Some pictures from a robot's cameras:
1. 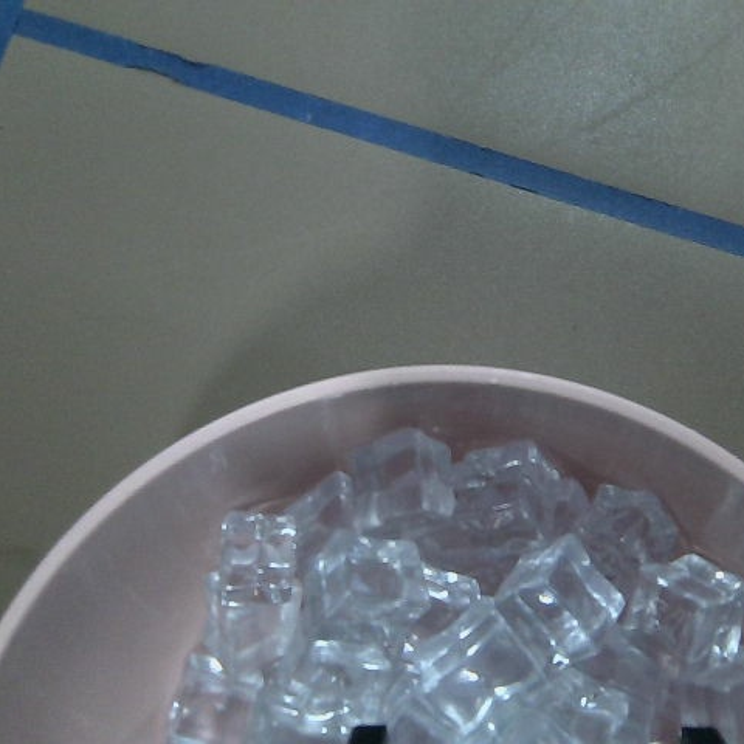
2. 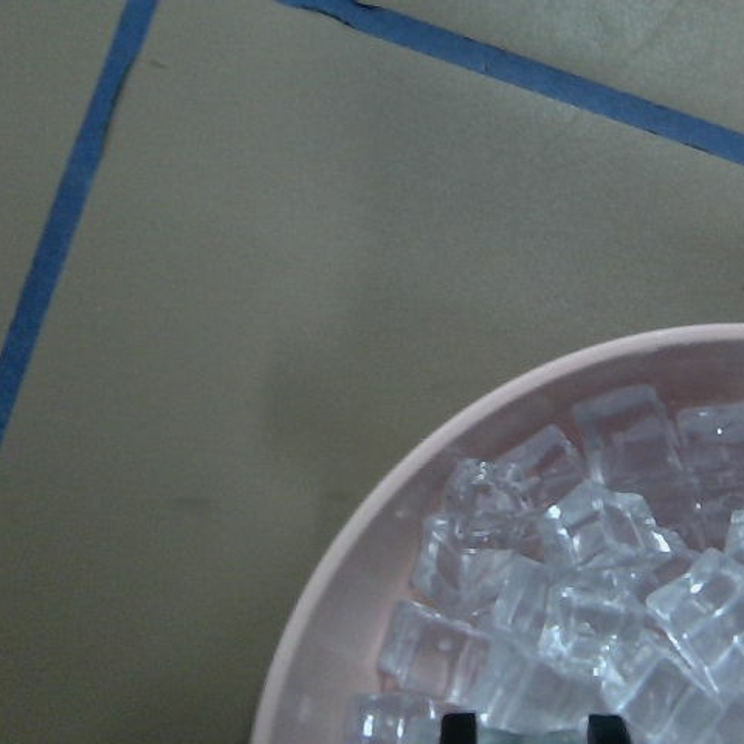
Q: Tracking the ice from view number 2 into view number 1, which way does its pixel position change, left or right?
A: right
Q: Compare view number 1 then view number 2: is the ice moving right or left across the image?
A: left
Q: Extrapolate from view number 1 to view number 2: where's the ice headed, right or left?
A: left
